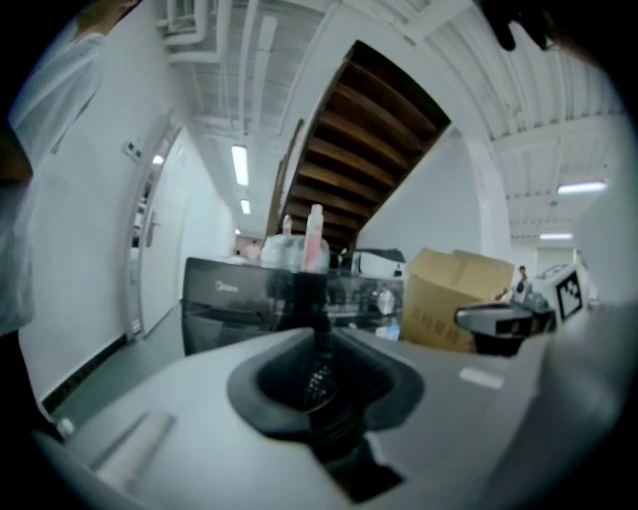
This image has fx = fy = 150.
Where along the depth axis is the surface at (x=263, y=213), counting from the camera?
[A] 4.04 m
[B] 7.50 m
[A] 4.04 m
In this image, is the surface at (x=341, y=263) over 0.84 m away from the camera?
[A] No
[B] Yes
[B] Yes
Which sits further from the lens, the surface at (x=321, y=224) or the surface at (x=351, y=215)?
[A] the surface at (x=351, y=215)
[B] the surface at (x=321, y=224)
[A] the surface at (x=351, y=215)
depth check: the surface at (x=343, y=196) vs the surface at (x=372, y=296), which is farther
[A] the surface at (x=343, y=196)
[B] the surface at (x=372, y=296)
[A] the surface at (x=343, y=196)
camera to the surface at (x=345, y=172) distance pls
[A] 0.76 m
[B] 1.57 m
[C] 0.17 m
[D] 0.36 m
[B] 1.57 m
